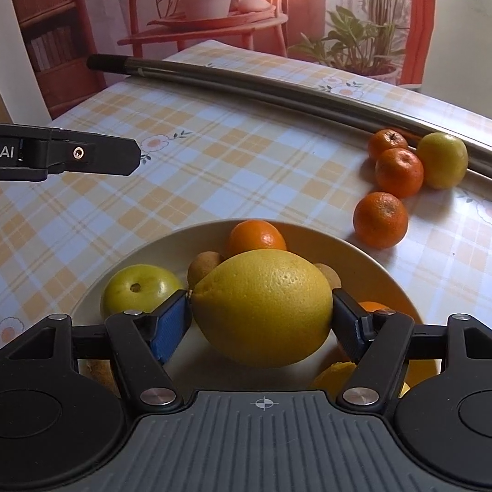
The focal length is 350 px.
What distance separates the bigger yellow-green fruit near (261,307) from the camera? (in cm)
Estimated at 11.7 cm.

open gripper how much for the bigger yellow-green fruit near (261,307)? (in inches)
The bigger yellow-green fruit near (261,307): about 2.0 in.

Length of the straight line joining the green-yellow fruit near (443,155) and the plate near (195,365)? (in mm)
228 mm

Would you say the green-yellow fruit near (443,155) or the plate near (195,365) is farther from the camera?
The green-yellow fruit is further.

